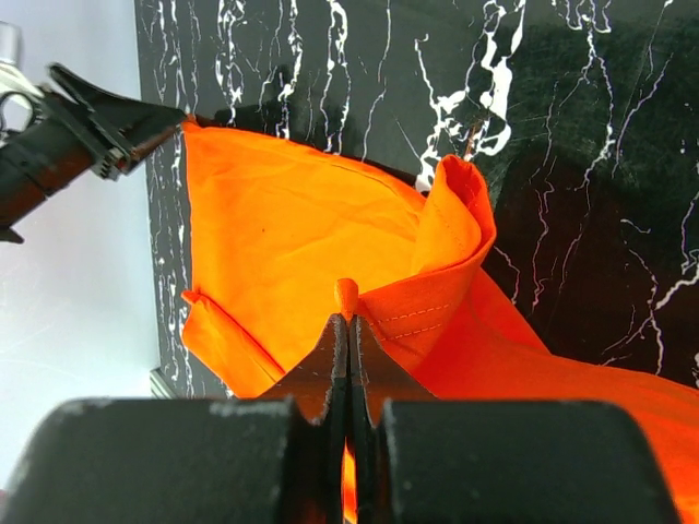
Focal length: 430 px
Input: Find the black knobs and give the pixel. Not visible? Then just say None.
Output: None
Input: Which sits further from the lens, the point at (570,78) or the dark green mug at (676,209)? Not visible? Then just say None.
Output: None
Input: Find the cloth and give the pixel. Not visible? Then just say None.
Output: (306,217)
Input: How far off is the point at (413,225) from whoever took this picture? Spell it out.
Output: Twenty-nine centimetres.
